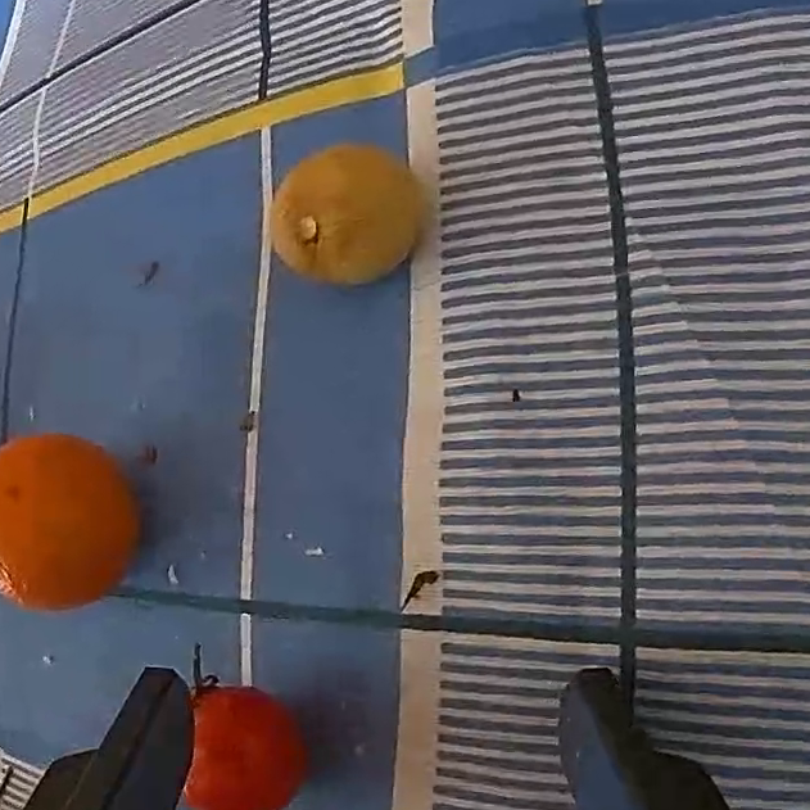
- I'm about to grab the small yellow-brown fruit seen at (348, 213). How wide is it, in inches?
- Probably around 1.1 in.
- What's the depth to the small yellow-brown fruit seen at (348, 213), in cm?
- Looks like 12.9 cm.
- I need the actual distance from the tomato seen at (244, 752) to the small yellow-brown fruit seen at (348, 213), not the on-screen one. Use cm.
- Somewhere around 9.5 cm.
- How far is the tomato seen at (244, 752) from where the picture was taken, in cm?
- It's 13.2 cm away.
